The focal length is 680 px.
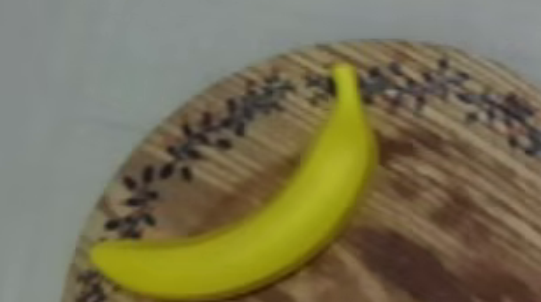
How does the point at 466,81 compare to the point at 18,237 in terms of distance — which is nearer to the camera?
the point at 466,81

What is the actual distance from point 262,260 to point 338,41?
0.410ft

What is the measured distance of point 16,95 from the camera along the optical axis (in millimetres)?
401

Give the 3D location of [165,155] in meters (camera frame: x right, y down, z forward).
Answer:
(-0.055, 0.002, 0.353)

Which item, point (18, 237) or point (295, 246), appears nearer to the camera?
point (295, 246)

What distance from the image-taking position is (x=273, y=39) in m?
0.37

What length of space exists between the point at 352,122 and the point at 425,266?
80mm

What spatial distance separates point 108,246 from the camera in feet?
1.11

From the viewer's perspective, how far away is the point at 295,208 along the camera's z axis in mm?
330

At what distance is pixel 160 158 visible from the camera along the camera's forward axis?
35.3 centimetres

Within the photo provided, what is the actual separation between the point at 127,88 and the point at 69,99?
0.125 feet

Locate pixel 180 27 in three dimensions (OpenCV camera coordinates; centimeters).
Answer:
(-5.1, -7.1, 38.5)

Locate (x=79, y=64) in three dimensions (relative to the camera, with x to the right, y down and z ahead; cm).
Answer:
(-11.3, -5.3, 39.5)

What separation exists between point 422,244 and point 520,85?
9.5cm

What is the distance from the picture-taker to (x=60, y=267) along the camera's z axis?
1.241 ft

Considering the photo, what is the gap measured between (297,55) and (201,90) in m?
0.06

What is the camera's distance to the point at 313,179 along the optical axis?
0.33 meters

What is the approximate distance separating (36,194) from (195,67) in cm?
12.2

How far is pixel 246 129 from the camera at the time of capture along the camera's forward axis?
0.35 m

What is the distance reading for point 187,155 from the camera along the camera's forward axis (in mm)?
352

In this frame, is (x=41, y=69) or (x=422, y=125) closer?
(x=422, y=125)
